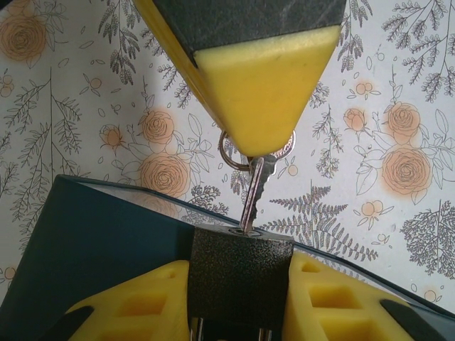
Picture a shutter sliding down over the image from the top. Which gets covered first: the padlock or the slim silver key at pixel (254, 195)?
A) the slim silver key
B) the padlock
A)

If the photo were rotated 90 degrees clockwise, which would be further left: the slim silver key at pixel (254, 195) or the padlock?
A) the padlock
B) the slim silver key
A)

